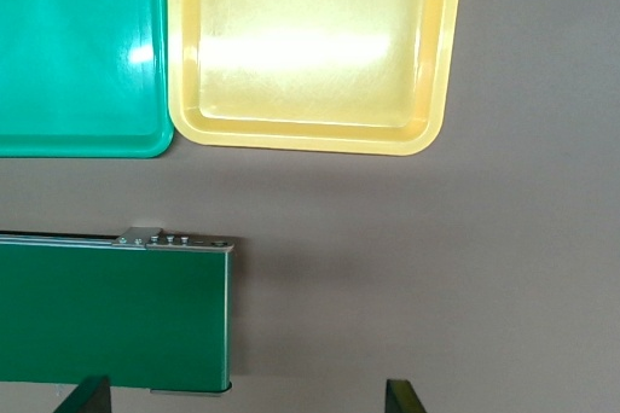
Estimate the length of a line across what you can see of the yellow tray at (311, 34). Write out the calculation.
True size ≈ 26.3 cm
Opposite edges: (169, 41), (451, 41)
Size in the image = 451 - 169 = 282 px
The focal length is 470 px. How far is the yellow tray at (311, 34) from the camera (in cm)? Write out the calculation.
Depth = focal length · true size / size in the image = 470 · 26.3 / 282 = 43.8 cm
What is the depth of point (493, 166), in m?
0.486
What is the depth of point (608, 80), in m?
0.463
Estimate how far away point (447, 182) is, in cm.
49.1
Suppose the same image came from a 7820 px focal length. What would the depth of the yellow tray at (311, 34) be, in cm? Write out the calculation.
Depth = focal length · true size / size in the image = 7820 · 26.3 / 282 = 729.3 cm
